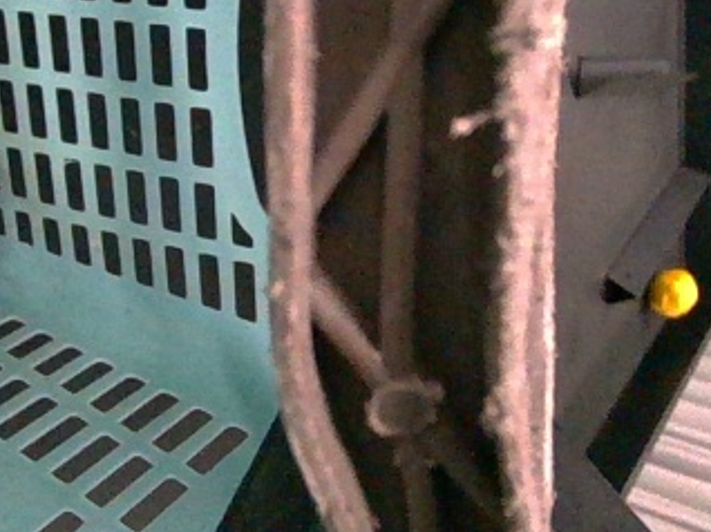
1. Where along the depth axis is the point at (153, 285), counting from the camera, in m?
0.318 meters
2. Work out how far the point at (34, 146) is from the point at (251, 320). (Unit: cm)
10.4 centimeters
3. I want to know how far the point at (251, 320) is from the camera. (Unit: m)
0.303 meters
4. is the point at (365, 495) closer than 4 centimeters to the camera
nope
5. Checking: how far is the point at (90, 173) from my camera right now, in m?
0.312 meters
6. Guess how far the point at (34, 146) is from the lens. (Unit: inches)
12.5 inches
